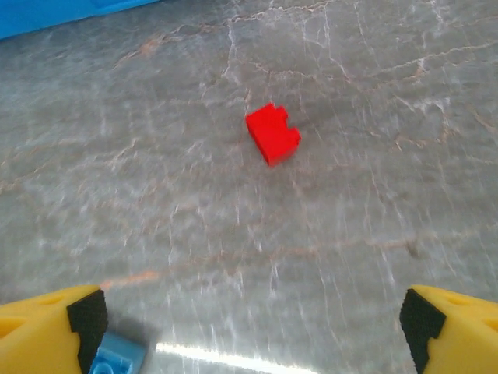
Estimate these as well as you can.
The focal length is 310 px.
Whether the light blue lego at (120, 356) is to the gripper's right. Answer yes or no. -> no
Whether the blue bin at (21, 15) is to the gripper's right. Answer yes or no. -> no
distance camera the light blue lego at (120, 356)
[mm] Digits only. -> 186
in gripper-cam coordinates, is the light blue lego at (120, 356) an up move or a down move? -> down
quick one: wrist camera frame, up or down for the fingers to point at the blue bin at (21, 15) -> up
